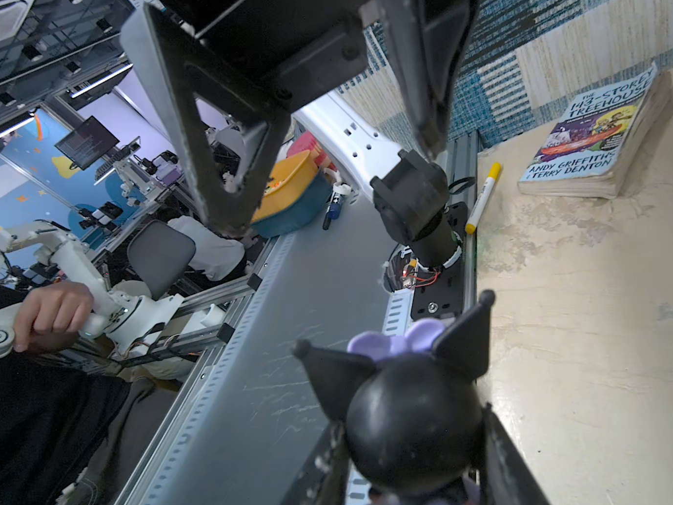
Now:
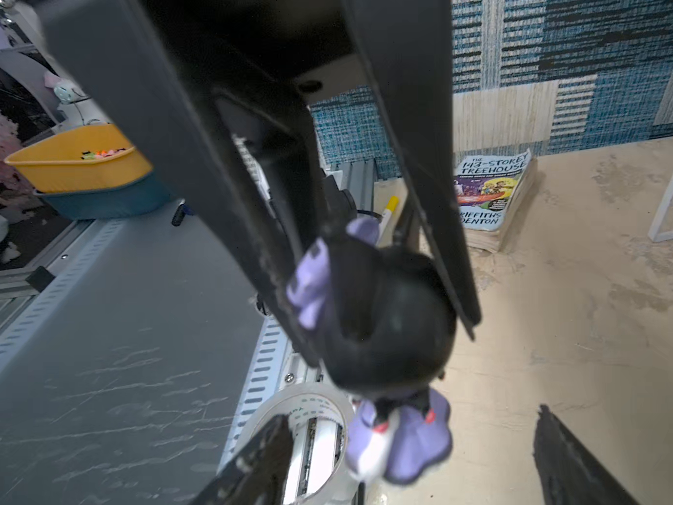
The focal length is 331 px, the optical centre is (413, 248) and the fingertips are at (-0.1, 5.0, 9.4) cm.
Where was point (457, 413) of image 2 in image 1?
[564, 374]
